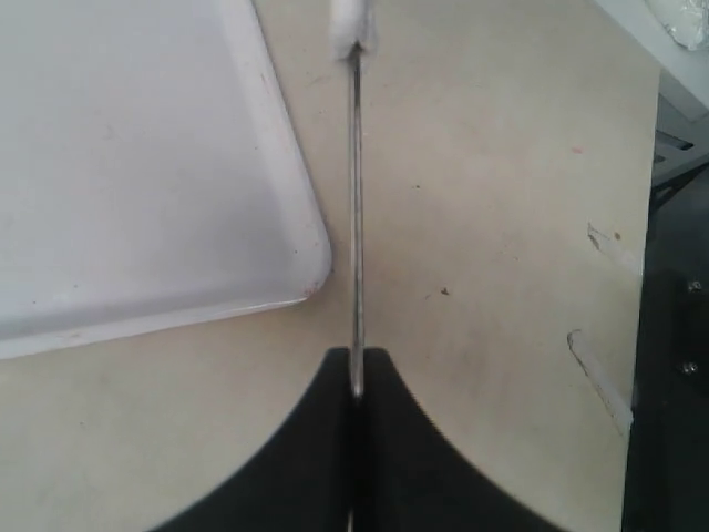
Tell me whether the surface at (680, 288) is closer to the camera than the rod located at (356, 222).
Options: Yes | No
No
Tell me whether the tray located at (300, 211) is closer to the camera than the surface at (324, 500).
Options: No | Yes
No
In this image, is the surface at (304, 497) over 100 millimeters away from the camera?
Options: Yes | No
No
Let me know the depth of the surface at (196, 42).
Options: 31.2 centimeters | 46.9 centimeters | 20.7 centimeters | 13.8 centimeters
31.2 centimeters
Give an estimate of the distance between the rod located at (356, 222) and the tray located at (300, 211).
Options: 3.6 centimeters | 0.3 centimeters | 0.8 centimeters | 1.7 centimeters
3.6 centimeters
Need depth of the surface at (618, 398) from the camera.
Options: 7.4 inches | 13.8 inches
13.8 inches
